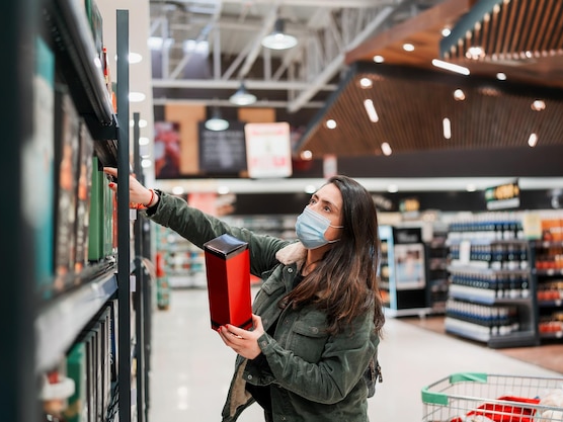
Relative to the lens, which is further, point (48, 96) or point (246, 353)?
point (246, 353)

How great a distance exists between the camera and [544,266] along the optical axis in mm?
7736

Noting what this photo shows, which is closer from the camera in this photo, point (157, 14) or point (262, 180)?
point (157, 14)

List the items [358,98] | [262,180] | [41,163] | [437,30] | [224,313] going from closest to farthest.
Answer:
1. [41,163]
2. [224,313]
3. [437,30]
4. [358,98]
5. [262,180]

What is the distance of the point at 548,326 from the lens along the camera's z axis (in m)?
7.65

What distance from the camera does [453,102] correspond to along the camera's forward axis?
9708mm

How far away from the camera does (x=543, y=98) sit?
9.08 meters

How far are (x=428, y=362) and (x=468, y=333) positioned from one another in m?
1.59

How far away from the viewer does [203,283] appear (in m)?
19.0

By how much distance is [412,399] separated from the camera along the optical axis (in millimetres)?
5028

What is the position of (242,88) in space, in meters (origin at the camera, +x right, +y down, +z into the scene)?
(-0.88, -2.75, 12.86)

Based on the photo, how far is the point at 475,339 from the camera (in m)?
7.72

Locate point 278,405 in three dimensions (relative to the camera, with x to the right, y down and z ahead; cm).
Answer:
(-1, 65, 191)

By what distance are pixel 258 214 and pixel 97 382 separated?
58.1 feet

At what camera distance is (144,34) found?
4.78 metres

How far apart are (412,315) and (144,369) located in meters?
7.11

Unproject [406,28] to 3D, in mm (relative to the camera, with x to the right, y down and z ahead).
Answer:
(1559, -2272, 7152)

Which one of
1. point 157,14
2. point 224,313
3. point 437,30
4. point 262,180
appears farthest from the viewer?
point 262,180

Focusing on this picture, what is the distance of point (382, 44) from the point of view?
7717mm

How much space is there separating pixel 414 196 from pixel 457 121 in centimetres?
880

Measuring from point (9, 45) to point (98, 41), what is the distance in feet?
3.90

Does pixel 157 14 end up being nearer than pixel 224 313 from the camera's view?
No

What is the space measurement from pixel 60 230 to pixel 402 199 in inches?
742
